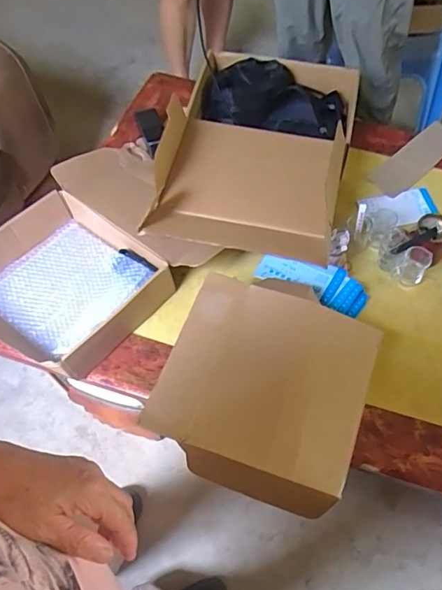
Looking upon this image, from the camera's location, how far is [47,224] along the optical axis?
107.8 cm

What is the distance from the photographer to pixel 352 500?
1.114m

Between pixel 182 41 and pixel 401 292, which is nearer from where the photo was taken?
pixel 401 292

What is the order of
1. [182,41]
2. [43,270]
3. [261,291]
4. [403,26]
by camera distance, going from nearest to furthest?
[261,291], [43,270], [403,26], [182,41]

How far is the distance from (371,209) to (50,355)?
0.720 metres

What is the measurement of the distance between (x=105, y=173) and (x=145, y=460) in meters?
0.729

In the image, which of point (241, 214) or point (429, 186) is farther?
point (429, 186)

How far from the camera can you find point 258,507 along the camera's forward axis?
1135 millimetres

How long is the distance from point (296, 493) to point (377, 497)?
583 mm

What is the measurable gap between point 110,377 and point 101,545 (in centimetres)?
57.5

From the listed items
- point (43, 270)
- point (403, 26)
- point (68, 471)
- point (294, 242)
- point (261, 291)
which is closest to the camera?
point (68, 471)

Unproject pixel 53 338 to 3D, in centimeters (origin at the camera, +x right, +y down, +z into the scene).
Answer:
(-31.9, 9.1, 93.3)

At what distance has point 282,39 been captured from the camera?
1.357 metres

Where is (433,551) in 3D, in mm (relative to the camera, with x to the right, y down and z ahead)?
(538, 648, 1029)

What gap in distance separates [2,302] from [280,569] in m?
0.884

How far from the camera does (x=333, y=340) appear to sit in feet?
2.443

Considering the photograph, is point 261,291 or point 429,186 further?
point 429,186

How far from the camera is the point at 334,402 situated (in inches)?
27.66

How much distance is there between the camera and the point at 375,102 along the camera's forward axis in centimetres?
128.2

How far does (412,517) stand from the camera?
1073 millimetres

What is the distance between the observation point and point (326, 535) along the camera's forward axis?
3.554 ft

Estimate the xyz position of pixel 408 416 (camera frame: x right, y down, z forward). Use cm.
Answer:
(34.7, 22.4, 79.4)

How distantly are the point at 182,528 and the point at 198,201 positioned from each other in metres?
0.788
